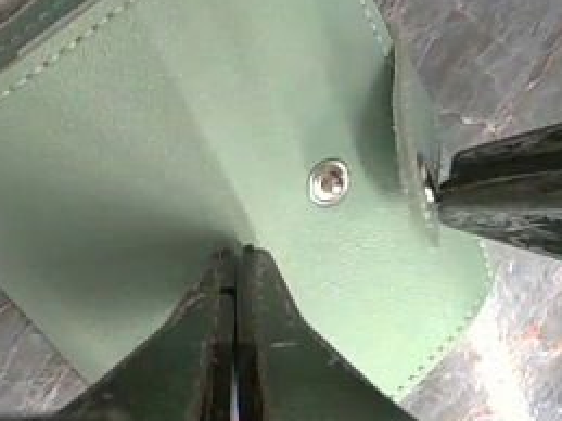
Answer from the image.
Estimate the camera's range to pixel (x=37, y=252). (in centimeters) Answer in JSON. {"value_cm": 13.6}
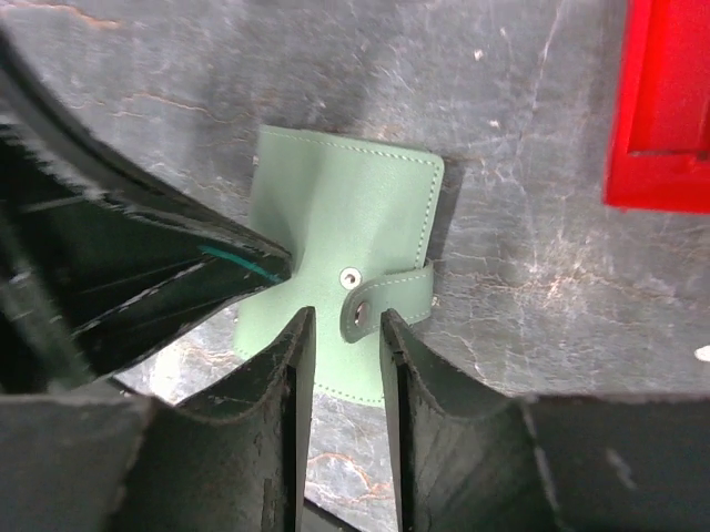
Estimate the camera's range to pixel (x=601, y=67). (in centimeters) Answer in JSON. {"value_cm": 14.9}
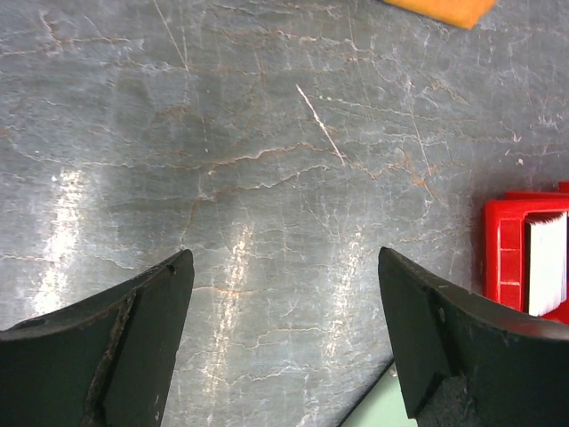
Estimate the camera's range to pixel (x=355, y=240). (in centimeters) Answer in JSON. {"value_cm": 27.9}
